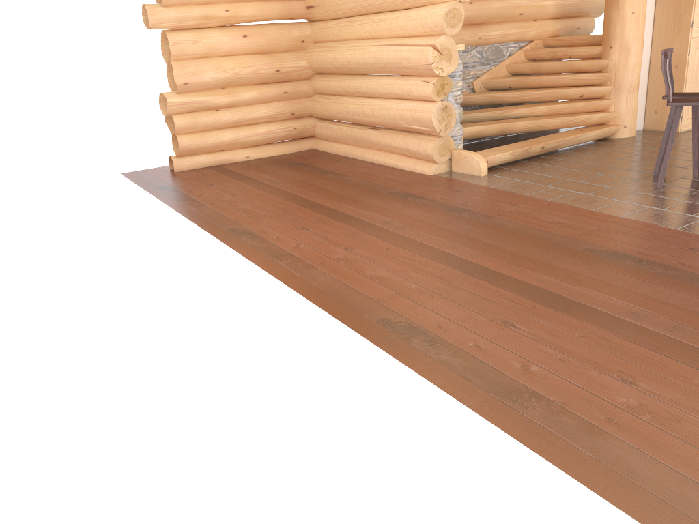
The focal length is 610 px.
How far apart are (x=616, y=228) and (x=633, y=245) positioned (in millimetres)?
439

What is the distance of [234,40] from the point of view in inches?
350

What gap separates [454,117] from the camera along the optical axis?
24.3ft

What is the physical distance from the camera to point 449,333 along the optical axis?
11.7 ft

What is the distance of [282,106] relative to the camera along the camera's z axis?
9.56m

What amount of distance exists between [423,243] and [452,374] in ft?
6.92

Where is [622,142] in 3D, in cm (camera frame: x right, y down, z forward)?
(387, -169, 859)

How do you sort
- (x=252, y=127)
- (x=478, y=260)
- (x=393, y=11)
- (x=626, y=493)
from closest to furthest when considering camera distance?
(x=626, y=493) < (x=478, y=260) < (x=393, y=11) < (x=252, y=127)

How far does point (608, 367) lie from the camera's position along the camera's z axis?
311cm

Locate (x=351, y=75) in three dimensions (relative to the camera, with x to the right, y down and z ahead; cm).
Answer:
(2, -272, 882)

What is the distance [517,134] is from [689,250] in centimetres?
568

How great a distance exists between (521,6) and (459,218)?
5045 millimetres

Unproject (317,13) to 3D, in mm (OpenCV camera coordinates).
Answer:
(-483, -3777, 9213)

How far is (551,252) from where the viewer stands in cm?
472

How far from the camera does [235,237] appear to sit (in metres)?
5.68

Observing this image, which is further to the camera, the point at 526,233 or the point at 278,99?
the point at 278,99

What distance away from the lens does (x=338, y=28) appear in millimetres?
8791

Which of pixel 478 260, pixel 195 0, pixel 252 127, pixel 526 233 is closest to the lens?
pixel 478 260

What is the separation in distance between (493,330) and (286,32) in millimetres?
7172

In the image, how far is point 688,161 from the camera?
7.24 m

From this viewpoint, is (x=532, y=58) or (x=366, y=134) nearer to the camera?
(x=366, y=134)

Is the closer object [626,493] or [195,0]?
[626,493]

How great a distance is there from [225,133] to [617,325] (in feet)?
23.1
